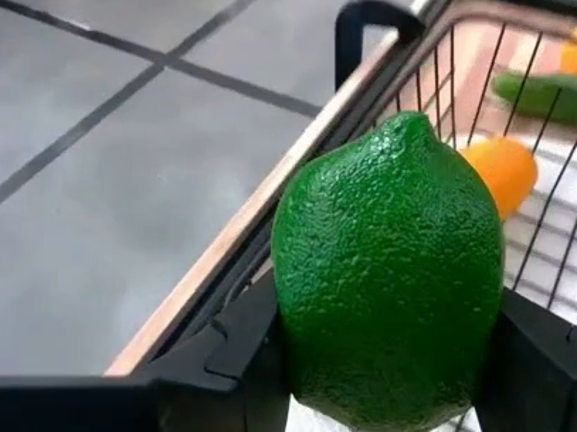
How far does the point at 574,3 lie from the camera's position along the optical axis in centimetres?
50.5

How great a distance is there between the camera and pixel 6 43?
7.239 ft

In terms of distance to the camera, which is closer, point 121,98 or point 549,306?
point 549,306

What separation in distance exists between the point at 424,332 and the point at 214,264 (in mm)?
280

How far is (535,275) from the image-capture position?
318 millimetres

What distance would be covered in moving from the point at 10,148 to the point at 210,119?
2.341 ft

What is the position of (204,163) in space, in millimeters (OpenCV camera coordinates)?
(-276, -178, 1588)

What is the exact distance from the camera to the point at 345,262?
0.254ft

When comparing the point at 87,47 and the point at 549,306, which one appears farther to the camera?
the point at 87,47

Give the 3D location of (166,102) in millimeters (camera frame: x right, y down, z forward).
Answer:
(-460, -435, 1811)

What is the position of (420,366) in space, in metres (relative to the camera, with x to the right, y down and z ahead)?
(0.023, 0.026, 0.077)

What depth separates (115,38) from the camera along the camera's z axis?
7.016 feet

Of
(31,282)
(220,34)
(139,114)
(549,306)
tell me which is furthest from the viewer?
(220,34)

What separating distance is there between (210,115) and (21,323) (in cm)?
89.5

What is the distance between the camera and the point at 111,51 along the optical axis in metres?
2.08

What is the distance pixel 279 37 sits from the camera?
6.578 ft

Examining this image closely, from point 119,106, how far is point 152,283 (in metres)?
0.83

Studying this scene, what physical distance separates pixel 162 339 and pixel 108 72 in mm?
1912

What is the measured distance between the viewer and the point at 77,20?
226.4 cm

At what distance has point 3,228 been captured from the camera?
4.988 feet

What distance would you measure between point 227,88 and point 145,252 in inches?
30.17

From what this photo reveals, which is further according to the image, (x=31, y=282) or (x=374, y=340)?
(x=31, y=282)

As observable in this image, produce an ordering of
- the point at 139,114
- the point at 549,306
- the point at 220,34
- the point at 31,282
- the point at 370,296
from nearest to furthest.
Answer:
the point at 370,296, the point at 549,306, the point at 31,282, the point at 139,114, the point at 220,34
